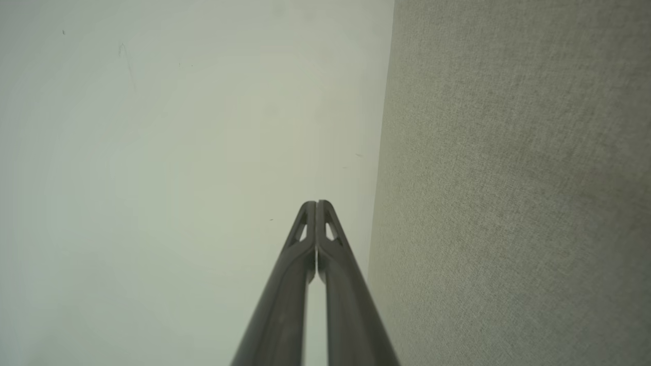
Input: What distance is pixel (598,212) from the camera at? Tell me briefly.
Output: Depth: 11.5 cm.
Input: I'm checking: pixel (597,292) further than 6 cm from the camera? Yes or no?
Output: Yes
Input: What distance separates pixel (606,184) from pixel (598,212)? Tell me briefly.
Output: Close to 1.4 cm.
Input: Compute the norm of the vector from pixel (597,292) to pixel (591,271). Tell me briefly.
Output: approx 1.0 cm
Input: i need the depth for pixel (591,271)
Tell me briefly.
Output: It's 12.0 cm away.
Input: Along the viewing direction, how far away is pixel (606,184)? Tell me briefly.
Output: 11.1 cm.
